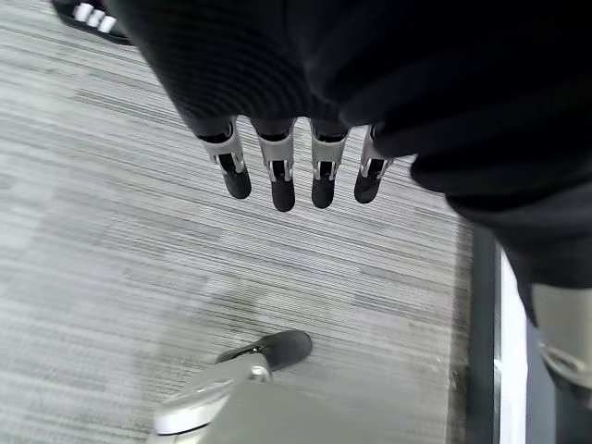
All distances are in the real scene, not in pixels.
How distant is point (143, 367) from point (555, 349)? About 53.8 cm.
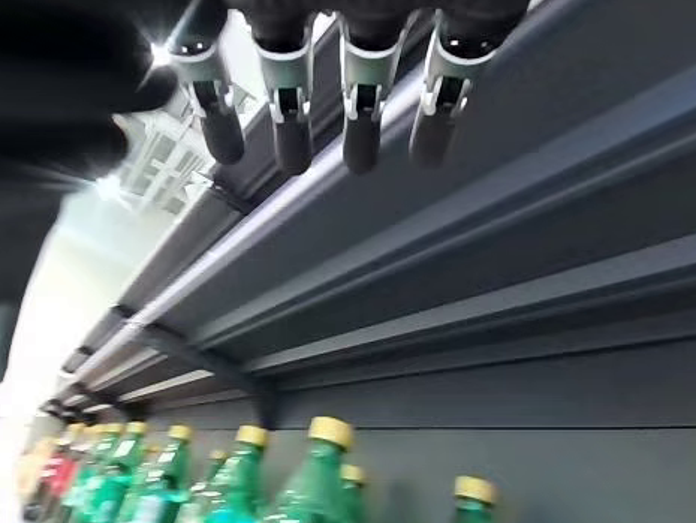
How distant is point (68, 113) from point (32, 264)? About 8.2 cm.
